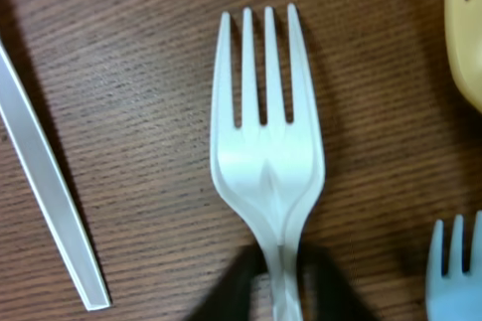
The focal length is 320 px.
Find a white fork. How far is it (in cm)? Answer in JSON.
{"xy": [266, 156], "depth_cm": 8.7}
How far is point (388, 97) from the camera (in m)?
0.090
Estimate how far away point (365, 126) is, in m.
0.091
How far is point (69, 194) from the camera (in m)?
0.101
